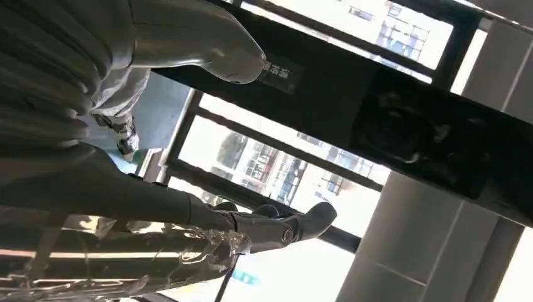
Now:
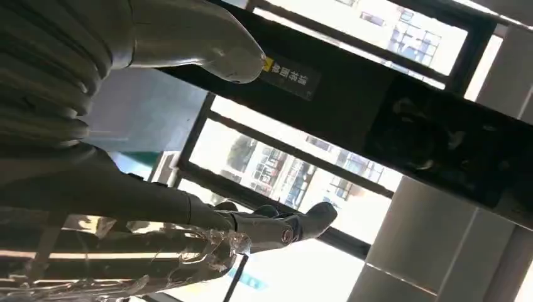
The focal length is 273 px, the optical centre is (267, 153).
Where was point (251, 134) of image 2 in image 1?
[241, 130]
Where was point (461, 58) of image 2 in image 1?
[447, 53]
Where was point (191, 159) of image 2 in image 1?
[180, 156]
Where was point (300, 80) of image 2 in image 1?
[282, 74]
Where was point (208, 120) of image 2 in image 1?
[197, 117]
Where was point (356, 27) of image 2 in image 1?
[345, 22]
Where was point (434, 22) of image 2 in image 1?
[421, 17]
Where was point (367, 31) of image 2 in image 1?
[356, 26]
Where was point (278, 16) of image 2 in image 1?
[266, 10]
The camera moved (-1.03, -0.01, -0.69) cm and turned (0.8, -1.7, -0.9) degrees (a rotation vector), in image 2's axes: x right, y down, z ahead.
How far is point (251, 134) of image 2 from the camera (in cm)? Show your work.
Same point in image 1: (241, 130)
Lens distortion: small
Without the rotation = (241, 130) rotated by (-0.8, 1.7, 0.9) degrees = (250, 134)
Shift in x = 250 - 251 = -1 px, too small to triangulate
Estimated depth ~ 228.6 cm
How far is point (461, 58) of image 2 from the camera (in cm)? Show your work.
Same point in image 1: (447, 53)
Lens distortion: small
Without the rotation = (447, 53) rotated by (-0.8, 1.7, 0.9) degrees = (459, 58)
Shift in x = 459 - 461 = -2 px, too small to triangulate
Estimated depth ~ 187.0 cm
